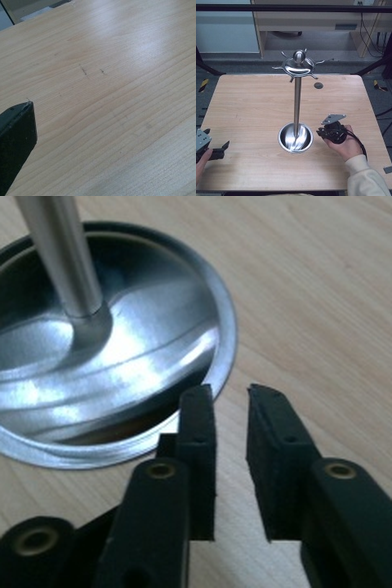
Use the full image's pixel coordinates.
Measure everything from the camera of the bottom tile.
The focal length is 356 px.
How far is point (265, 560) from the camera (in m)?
0.141
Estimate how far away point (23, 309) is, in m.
0.178
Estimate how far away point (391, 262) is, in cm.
21.4
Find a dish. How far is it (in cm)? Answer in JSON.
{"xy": [57, 398], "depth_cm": 16.2}
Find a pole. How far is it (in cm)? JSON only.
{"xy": [63, 262], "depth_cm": 13.6}
